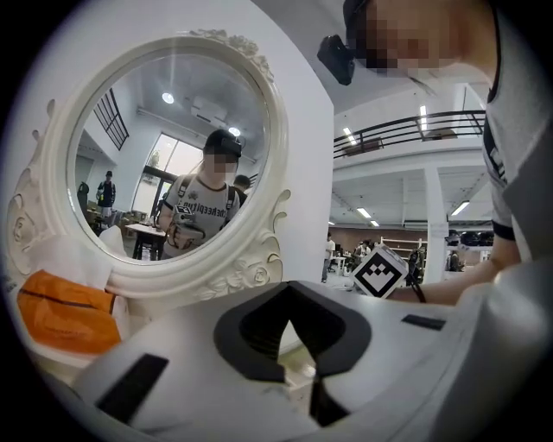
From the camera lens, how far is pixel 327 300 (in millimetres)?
67

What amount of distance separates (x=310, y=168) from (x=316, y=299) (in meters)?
0.480

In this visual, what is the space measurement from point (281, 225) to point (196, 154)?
0.282m

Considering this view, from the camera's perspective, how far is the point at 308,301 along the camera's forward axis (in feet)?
0.242

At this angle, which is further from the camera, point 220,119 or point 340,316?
point 220,119

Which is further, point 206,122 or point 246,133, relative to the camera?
point 246,133

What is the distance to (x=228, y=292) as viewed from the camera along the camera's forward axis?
245mm

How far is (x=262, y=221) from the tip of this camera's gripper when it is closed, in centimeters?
19.0

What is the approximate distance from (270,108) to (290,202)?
0.937 ft

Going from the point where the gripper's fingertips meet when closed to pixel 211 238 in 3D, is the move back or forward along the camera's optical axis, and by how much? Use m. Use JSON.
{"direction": "forward", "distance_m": 0.119}

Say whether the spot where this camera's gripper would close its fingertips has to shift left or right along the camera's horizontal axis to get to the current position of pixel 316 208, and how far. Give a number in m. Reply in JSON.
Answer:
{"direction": "right", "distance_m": 0.128}

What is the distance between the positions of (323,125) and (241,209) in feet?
1.959

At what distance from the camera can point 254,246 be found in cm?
28.5

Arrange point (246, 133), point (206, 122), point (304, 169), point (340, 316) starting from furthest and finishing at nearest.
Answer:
point (304, 169)
point (246, 133)
point (206, 122)
point (340, 316)

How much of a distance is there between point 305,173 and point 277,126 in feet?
0.647

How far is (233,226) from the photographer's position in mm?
244

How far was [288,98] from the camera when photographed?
359 mm

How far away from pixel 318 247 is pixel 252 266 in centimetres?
34.9

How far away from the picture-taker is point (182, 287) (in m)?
0.177

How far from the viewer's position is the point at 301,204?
44.9 centimetres

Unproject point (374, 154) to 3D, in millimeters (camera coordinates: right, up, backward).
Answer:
(1696, 1212, -1979)

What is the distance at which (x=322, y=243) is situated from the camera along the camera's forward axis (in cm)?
56.6

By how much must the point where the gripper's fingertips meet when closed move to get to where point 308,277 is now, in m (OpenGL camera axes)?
(0.094, -0.187, -0.392)

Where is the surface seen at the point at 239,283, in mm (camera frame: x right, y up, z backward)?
(-95, -142, -261)

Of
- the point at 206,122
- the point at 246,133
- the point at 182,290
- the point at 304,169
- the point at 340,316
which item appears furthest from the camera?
the point at 304,169

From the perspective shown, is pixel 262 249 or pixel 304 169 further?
pixel 304 169

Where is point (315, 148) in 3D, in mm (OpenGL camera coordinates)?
(136, 294, -496)
